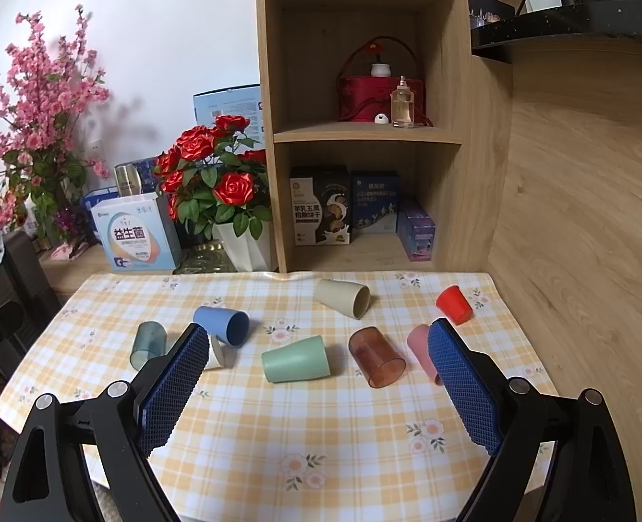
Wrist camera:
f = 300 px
- the spot at pixel (328, 436) vs the mint-green tumbler at (295, 360) closest: The spot at pixel (328, 436).
- the checked-cloth bench at (321, 458) distance from viewpoint: 35.8 centimetres.
- camera depth of the spot at pixel (545, 359): 44.4 centimetres.
- the spot at pixel (73, 153) distance from viewpoint: 88.6 centimetres.
- the spot at pixel (257, 486) depth (from camera): 31.7 centimetres.
- the spot at pixel (164, 316) depth value: 62.1 centimetres.
- the spot at pixel (368, 441)/the spot at pixel (417, 298) closer to camera: The spot at pixel (368, 441).
- true distance the checked-cloth bench at (321, 458) to the spot at pixel (545, 359): 46.2 centimetres.
